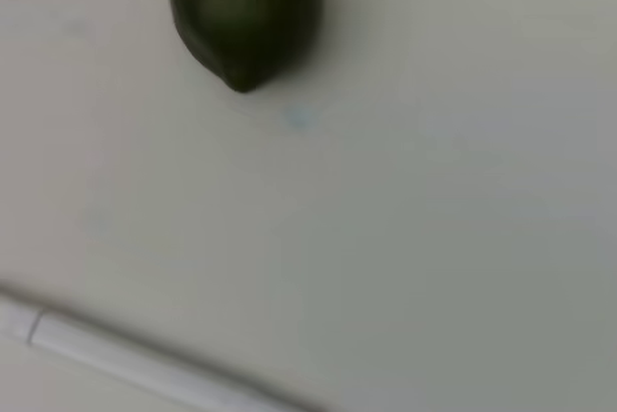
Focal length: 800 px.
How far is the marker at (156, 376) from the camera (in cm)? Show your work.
Physical size ≈ 1.4 cm
Endpoints: (151, 391), (165, 355)
Apparent size = √((165 - 151)² + (391 - 355)²) = 39 px
Depth = focal length × physical size / apparent size = 800 × 1.4 / 39 = 28.7 cm
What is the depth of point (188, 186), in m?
0.314
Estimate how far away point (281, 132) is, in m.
0.314
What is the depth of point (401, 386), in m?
0.304
